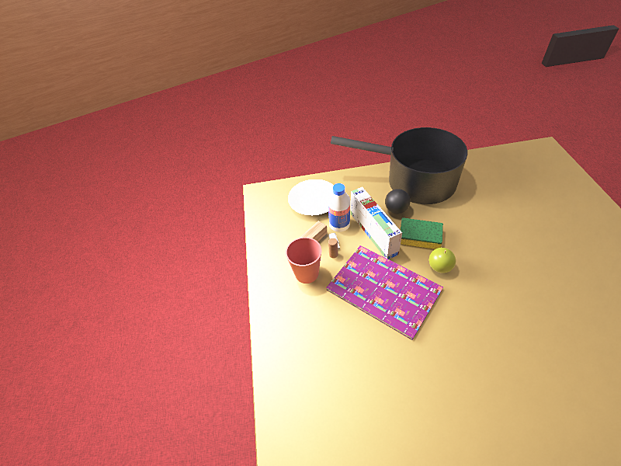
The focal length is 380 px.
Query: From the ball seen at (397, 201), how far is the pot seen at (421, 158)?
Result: 10.2 inches
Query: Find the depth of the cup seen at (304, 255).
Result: 36.6 inches
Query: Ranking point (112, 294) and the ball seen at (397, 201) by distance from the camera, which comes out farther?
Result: point (112, 294)
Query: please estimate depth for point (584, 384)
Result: 28.5 inches
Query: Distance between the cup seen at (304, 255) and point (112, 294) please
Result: 45.1 inches
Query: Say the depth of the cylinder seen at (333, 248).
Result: 36.5 inches
